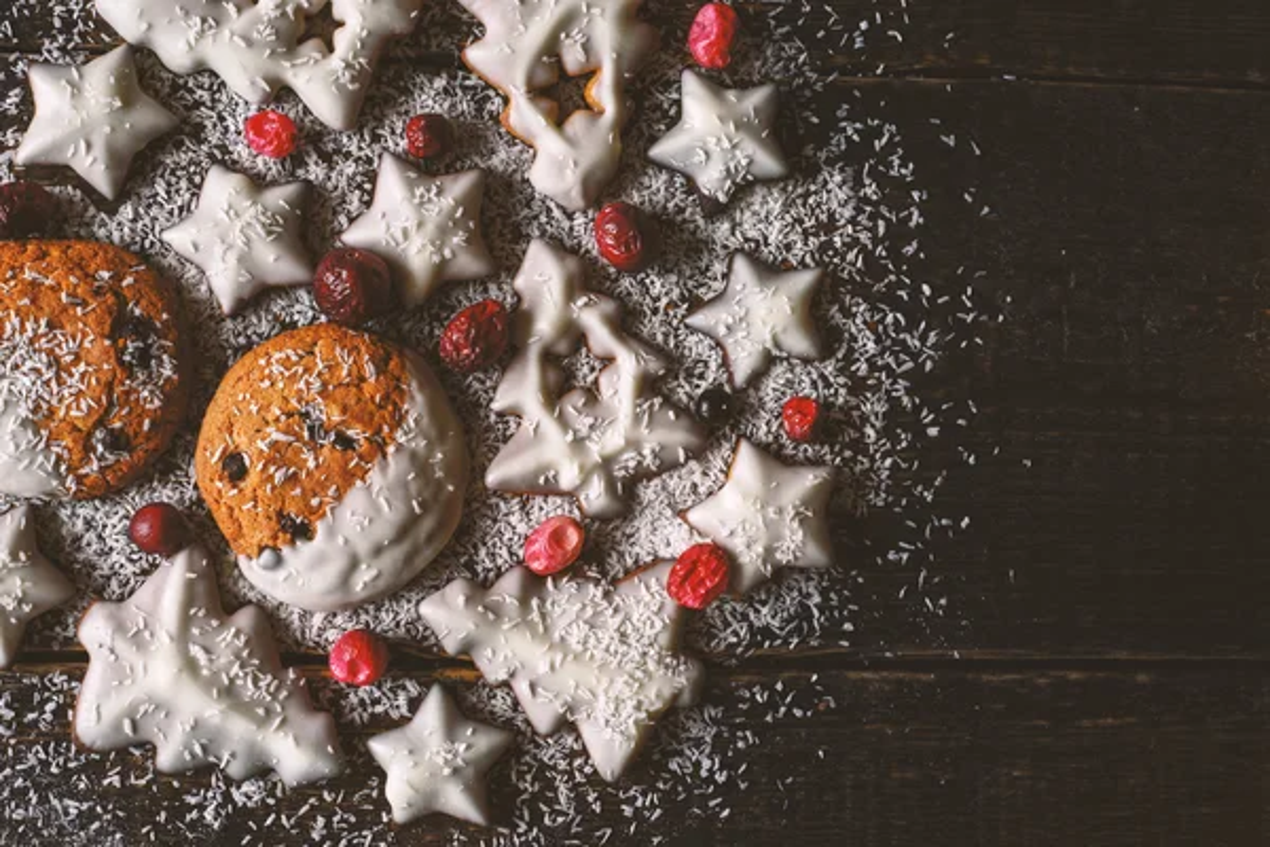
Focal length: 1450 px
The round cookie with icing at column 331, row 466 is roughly 61 millimeters across.
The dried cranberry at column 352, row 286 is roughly 17 millimeters across.
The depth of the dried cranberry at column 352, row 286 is 315 millimeters.
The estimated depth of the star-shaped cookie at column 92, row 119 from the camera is 326 millimeters.
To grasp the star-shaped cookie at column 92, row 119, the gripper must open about 32 millimeters.
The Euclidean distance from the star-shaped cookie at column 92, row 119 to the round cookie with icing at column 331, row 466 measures 97 millimeters.
